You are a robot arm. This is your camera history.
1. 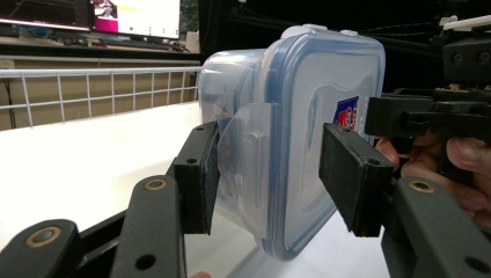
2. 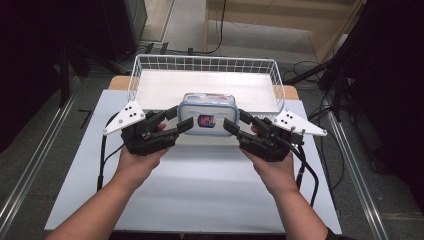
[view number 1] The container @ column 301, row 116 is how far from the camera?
3.8 in
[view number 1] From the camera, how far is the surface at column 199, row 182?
3.0 in
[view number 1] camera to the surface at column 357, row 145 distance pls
3.3 in
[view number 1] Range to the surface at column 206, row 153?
3.4 in
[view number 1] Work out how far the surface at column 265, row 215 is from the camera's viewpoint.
4.0 in
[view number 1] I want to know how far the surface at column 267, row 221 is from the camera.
4.0 in
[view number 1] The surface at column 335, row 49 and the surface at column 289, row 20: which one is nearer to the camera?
the surface at column 335, row 49
